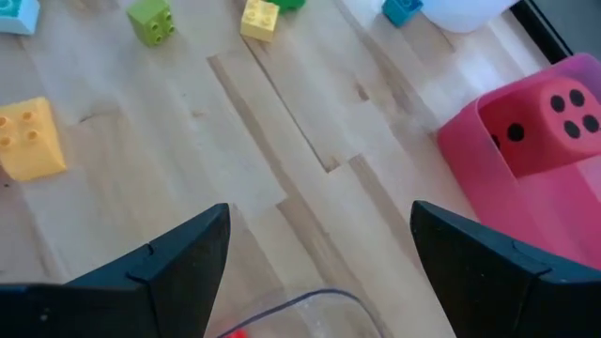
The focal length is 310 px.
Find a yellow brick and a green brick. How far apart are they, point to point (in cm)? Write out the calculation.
Yellow brick: pixel (32, 160), depth ≈ 22.5 cm
Green brick: pixel (151, 32), depth ≈ 27.0 cm
Gap in the image plane ≈ 13.2 cm
Depth gap = 27.0 - 22.5 = 4.5 cm
Distance = √(gap in the image plane² + depth gap²) = √(13.2² + 4.5²) = 13.9 cm
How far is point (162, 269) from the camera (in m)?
0.063
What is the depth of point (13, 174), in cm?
22.3
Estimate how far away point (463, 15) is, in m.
0.350
